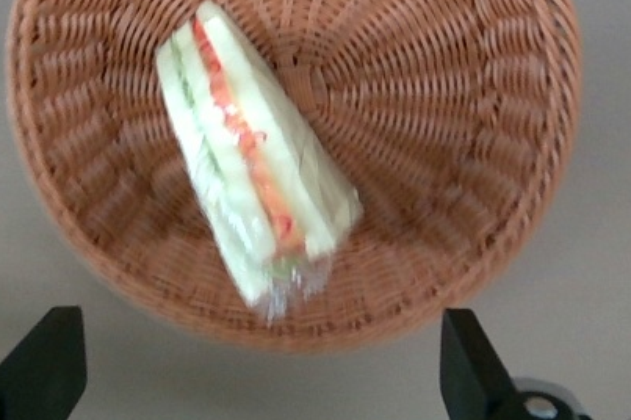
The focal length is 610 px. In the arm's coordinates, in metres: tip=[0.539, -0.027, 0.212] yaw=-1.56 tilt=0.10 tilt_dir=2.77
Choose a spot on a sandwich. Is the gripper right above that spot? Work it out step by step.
Sandwich: pixel (252, 162)
Going straight down, the gripper lands at: (292, 178)
Offset right in the image ~ -0.019 m
Offset up in the image ~ 0.003 m
Image right, in the arm's axes = (cos(yaw), sin(yaw)) = (cos(-1.56), sin(-1.56)) = (0.011, -1.000)
Image up, in the arm's axes = (-sin(yaw), cos(yaw)) = (1.000, 0.011)
Move = offset right * image right + offset up * image up = -0.019 * (0.011, -1.000) + 0.003 * (1.000, 0.011) = (0.003, 0.019) m
New position = tip + move = (0.539, -0.027) + (0.003, 0.019) = (0.542, -0.008) m
Distance to move = sqrt(0.003**2 + 0.019**2) = 0.019 m
Lined up (within 0.02 m)? 0.019 < 0.02, so yes
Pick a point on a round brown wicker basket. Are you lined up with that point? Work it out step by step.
Round brown wicker basket: pixel (467, 22)
Going straight down, the gripper lands at: (292, 178)
Offset right in the image ~ 0.094 m
Offset up in the image ~ 0.058 m
Image right, in the arm's axes = (cos(yaw), sin(yaw)) = (cos(-1.56), sin(-1.56)) = (0.011, -1.000)
Image up, in the arm's axes = (-sin(yaw), cos(yaw)) = (1.000, 0.011)
Move = offset right * image right + offset up * image up = 0.094 * (0.011, -1.000) + 0.058 * (1.000, 0.011) = (0.059, -0.093) m
New position = tip + move = (0.539, -0.027) + (0.059, -0.093) = (0.598, -0.120) m
Distance to move = sqrt(0.059**2 + (-0.093)**2) = 0.110 m
Lined up (within 0.02 m)? 0.110 >= 0.02, so no
